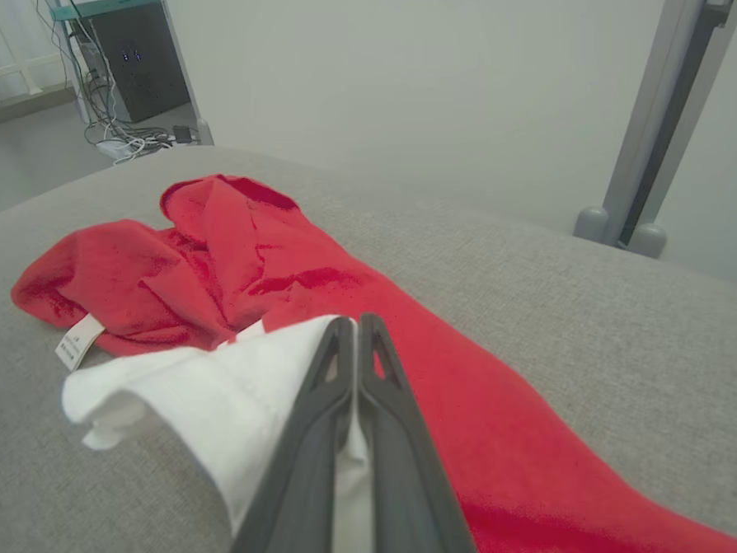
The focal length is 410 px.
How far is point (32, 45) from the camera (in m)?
1.903
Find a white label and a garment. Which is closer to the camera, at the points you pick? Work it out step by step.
White label: at (86, 331), depth: about 23.8 cm
Garment: at (180, 283), depth: about 21.4 cm
Comparison: 21.4 < 23.8
Closer: garment
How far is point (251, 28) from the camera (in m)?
0.815
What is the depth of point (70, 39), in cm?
156.1
